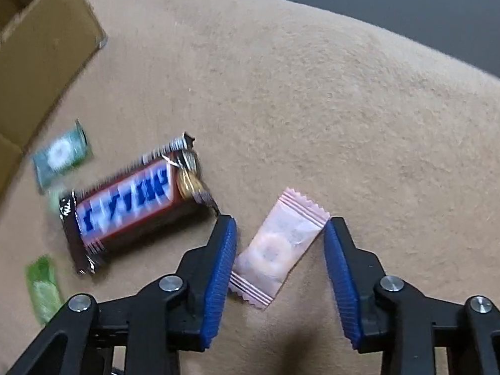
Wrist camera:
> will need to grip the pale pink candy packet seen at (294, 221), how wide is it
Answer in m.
Maybe 0.020m.
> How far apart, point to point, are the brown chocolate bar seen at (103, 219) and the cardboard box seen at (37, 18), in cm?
About 12.0cm apart.
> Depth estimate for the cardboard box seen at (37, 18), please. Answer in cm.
Approximately 12.2cm.
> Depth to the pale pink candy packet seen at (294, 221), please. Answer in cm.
I'd say 12.3cm.
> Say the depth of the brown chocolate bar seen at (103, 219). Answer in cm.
The depth is 11.3cm.
